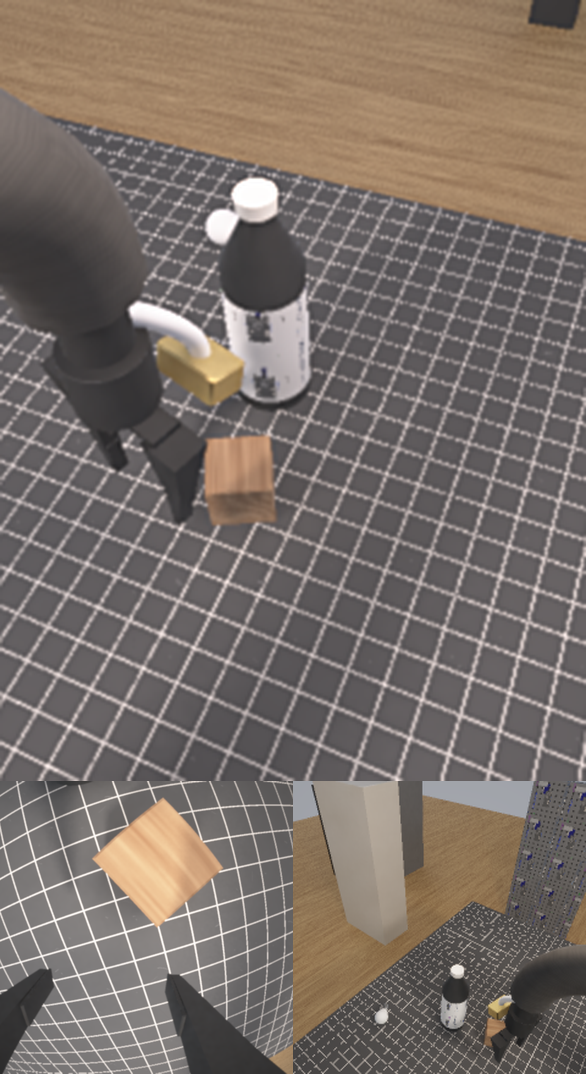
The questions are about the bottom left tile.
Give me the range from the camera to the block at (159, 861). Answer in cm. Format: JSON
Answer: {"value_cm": 9.2}
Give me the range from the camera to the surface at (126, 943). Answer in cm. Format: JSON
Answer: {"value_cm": 15.6}
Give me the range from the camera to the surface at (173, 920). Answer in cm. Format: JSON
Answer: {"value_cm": 15.4}
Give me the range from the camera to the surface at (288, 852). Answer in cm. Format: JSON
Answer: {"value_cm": 14.5}
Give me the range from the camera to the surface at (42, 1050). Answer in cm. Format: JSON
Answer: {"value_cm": 18.8}
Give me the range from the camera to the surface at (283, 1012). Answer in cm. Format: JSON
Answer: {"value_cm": 20.6}
